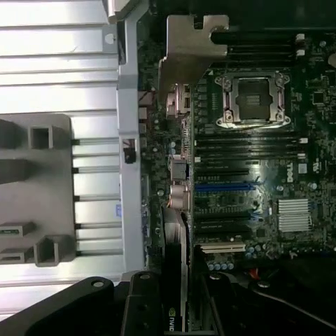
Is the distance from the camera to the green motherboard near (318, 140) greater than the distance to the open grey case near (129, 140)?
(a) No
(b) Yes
(b)
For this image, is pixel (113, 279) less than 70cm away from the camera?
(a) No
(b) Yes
(b)
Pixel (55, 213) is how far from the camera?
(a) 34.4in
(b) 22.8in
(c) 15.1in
(c)
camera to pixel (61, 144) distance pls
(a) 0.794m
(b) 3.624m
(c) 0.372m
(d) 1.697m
(c)
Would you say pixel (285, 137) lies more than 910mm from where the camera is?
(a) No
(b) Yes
(a)
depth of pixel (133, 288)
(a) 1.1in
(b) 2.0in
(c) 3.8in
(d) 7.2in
(c)
